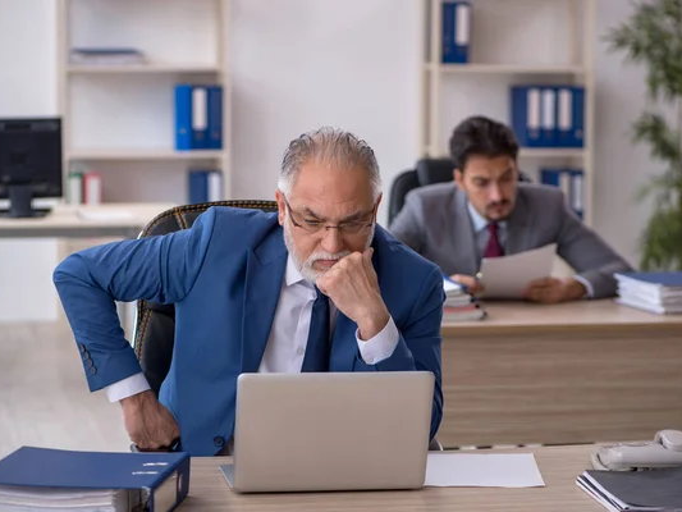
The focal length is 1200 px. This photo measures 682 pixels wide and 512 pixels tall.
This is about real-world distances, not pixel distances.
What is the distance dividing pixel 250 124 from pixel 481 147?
2.99 metres

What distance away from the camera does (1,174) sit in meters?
5.20

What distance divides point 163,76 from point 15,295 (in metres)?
1.43

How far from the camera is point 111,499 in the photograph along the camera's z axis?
157cm

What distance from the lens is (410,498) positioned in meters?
1.76

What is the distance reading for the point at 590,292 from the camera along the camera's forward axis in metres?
3.59

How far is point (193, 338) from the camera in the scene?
7.21ft

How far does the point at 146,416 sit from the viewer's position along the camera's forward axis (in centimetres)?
210

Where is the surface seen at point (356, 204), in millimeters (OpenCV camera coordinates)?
(26, -87, 2021)

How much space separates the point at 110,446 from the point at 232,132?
8.66ft

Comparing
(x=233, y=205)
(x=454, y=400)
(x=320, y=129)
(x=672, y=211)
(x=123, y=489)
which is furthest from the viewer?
(x=672, y=211)

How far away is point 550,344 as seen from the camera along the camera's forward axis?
3.18 meters

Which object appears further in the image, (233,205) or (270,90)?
(270,90)

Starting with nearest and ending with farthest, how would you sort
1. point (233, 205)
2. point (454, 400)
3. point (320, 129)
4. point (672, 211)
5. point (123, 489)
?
point (123, 489)
point (320, 129)
point (233, 205)
point (454, 400)
point (672, 211)

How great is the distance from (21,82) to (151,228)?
426cm

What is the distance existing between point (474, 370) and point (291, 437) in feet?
4.99

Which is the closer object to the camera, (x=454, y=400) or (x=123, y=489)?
(x=123, y=489)

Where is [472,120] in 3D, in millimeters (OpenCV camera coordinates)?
(413, -423, 3750)

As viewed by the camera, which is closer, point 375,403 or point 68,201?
point 375,403

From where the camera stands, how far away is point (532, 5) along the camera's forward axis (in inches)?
258

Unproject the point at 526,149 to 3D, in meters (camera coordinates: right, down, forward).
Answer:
(0.98, -0.56, 6.30)

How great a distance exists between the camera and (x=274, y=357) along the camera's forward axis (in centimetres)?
223

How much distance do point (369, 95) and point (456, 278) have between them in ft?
10.5
